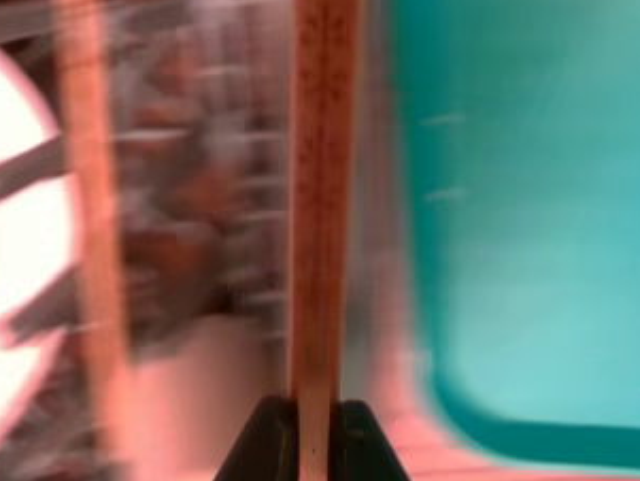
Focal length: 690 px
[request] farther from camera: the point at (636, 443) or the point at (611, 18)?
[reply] The point at (636, 443)
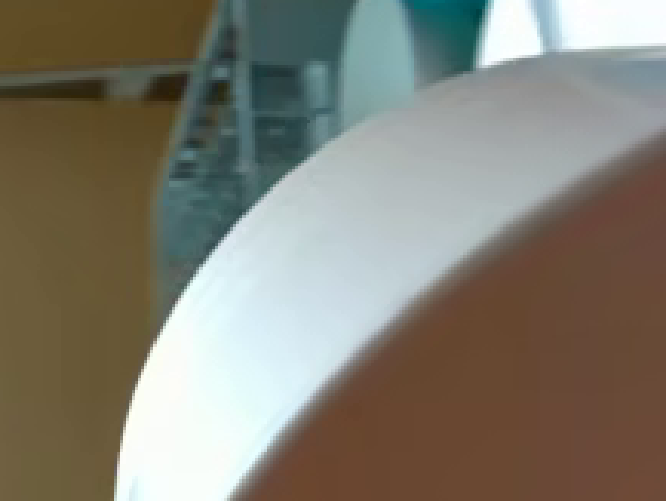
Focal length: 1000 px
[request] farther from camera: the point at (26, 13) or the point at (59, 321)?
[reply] The point at (59, 321)
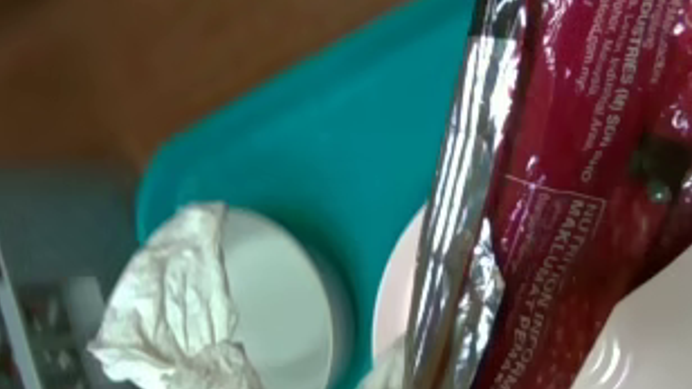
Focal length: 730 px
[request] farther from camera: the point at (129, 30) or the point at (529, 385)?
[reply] The point at (129, 30)
